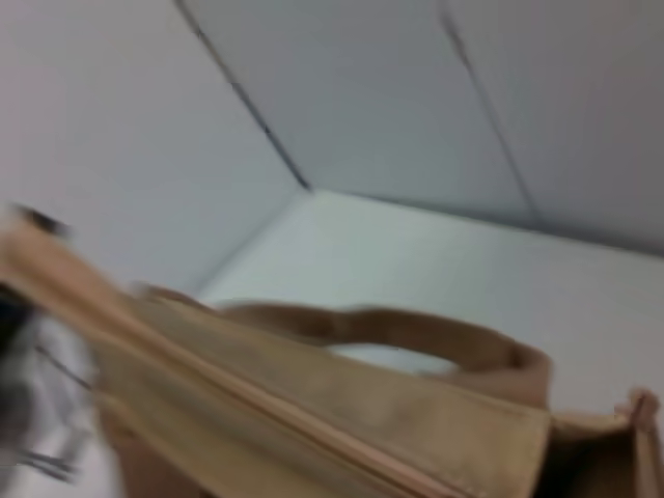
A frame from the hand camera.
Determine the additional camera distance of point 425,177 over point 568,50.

23.9 cm

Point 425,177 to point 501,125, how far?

14.9 cm

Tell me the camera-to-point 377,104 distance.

63.8 cm

